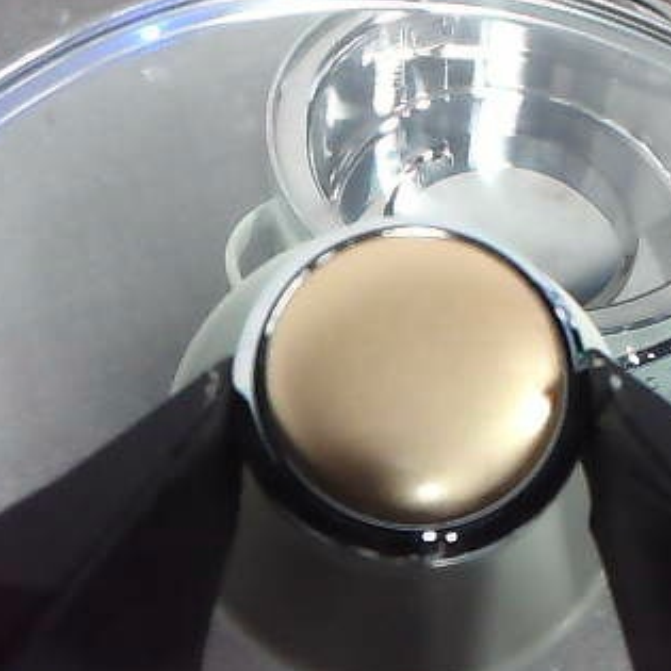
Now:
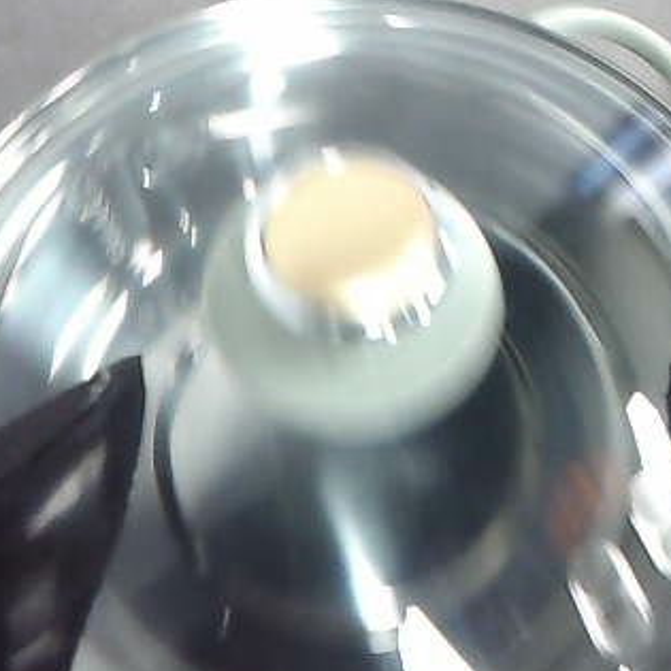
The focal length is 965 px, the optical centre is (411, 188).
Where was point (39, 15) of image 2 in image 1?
out of view
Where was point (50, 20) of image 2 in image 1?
out of view
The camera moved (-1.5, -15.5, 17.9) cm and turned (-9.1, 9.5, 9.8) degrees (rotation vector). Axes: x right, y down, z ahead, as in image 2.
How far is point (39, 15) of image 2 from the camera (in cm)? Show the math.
In image 1: out of view, so can't triangulate
Depth ≈ 48.4 cm
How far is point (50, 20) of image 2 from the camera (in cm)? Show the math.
In image 1: out of view, so can't triangulate
Depth ≈ 48.3 cm
